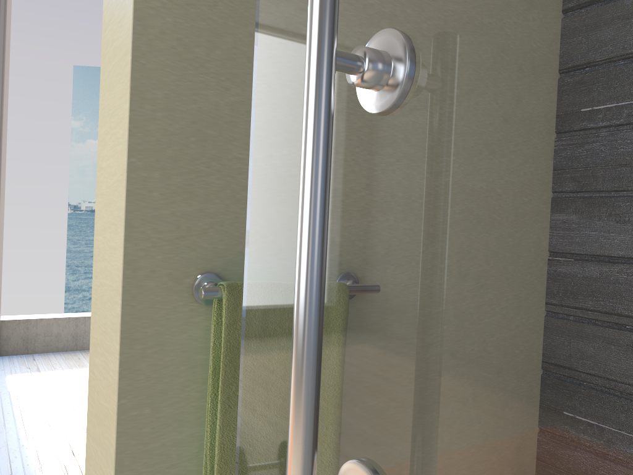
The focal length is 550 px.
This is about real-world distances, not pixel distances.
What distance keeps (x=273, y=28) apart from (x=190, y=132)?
35 centimetres

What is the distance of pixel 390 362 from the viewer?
0.29 m

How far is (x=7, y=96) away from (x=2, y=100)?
7 cm

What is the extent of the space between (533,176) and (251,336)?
28 cm

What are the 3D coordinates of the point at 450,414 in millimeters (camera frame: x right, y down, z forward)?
(62, 82, 256)

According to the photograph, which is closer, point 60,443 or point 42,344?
point 60,443

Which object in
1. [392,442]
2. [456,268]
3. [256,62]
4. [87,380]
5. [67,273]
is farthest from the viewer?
[67,273]

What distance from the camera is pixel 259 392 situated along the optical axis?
423mm

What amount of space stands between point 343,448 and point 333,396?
0.03 meters

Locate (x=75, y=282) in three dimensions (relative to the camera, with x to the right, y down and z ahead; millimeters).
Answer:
(-14360, 2710, 32695)

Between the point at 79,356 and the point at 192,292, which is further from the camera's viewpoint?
the point at 79,356

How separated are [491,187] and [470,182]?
1cm

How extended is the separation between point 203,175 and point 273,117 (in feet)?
1.18

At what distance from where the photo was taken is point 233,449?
0.73 meters

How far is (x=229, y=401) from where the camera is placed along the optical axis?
72 cm

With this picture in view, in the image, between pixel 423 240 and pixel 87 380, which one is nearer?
pixel 423 240

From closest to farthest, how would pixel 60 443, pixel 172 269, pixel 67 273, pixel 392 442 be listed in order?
pixel 392 442 < pixel 172 269 < pixel 60 443 < pixel 67 273

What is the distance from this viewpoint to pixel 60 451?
2409mm

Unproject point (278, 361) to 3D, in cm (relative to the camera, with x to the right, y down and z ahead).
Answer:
(-3, 9, 40)

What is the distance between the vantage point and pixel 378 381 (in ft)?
0.99

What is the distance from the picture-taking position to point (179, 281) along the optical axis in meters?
0.74

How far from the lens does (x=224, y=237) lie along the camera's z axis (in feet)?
2.54

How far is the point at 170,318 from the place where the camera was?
0.74m
